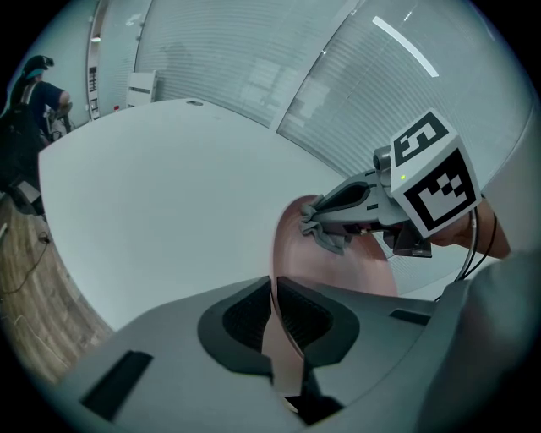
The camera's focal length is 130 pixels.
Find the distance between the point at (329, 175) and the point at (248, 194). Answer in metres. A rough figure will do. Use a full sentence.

The point at (329, 175) and the point at (248, 194) sit about 0.34 metres from each other.

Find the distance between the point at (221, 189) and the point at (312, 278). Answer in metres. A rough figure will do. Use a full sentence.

The point at (221, 189) and the point at (312, 278) sit about 0.16 metres from each other.

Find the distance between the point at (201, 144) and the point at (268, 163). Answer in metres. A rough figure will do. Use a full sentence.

The point at (201, 144) and the point at (268, 163) sit about 0.14 metres from each other.

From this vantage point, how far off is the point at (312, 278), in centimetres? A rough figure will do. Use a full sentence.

Along the camera's viewing axis, the point at (312, 278) is 14 centimetres out.

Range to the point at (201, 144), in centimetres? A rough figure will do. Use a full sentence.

In camera coordinates, the point at (201, 144) has a depth of 21 centimetres.

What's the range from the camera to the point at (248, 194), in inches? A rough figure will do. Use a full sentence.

From the viewpoint of this photo, the point at (248, 194) is 7 inches away.

